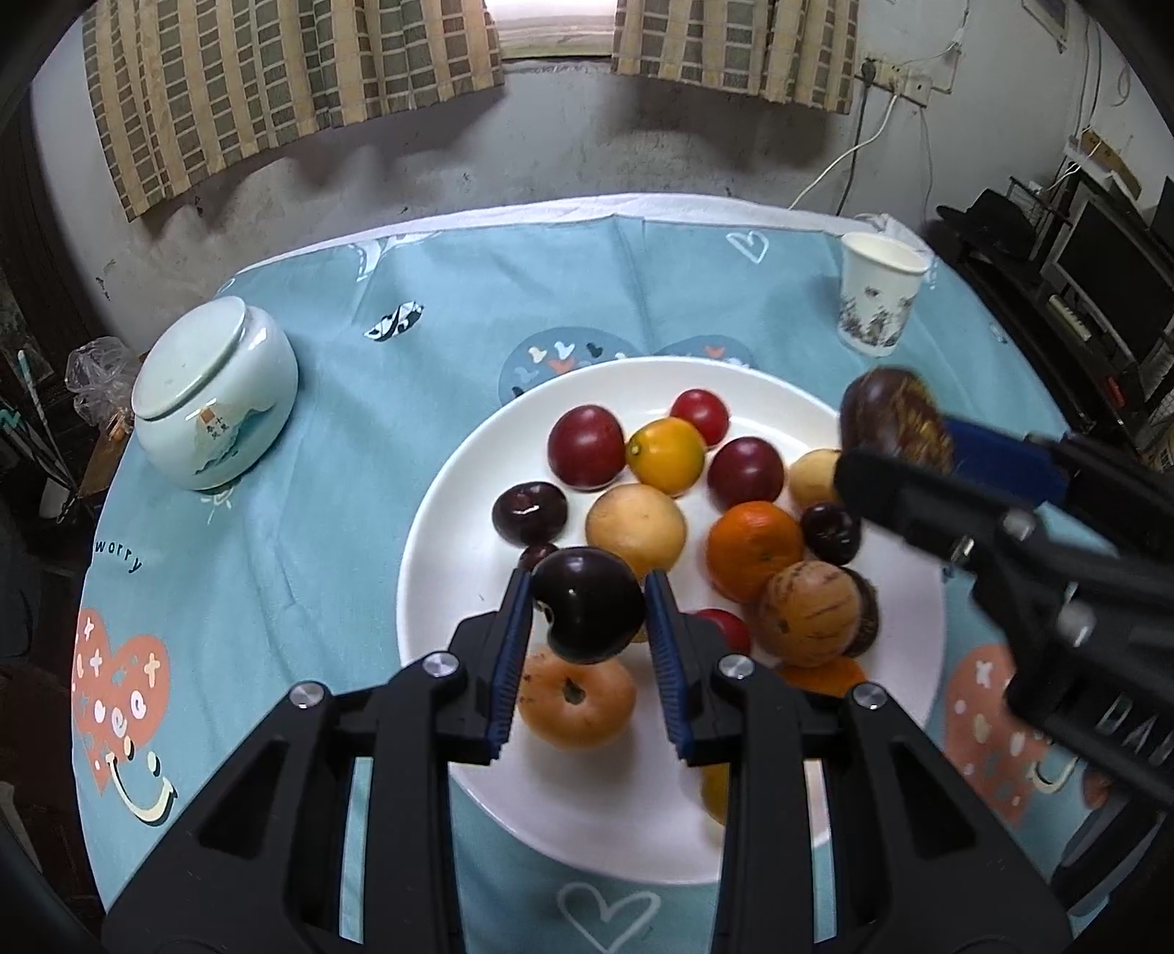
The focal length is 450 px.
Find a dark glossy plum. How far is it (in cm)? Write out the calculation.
Location: (588, 613)
Edges: (546, 617), (639, 586)
Size in the image = √((639 - 546)² + (617 - 586)²) = 98 px
Actual size ≈ 2.6 cm
Depth = focal length × actual size / size in the image = 450 × 2.6 / 98 = 11.9 cm
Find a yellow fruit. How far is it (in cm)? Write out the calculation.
Location: (666, 456)
Edges: (632, 436), (702, 472)
Size in the image = √((702 - 632)² + (472 - 436)²) = 79 px
Actual size ≈ 3.8 cm
Depth = focal length × actual size / size in the image = 450 × 3.8 / 79 = 21.6 cm
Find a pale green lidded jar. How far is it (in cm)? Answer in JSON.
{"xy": [213, 397], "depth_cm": 19.4}
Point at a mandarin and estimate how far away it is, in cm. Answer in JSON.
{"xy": [754, 549], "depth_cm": 17.4}
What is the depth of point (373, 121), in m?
0.597
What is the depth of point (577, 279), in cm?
33.3
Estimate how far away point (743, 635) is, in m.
0.163
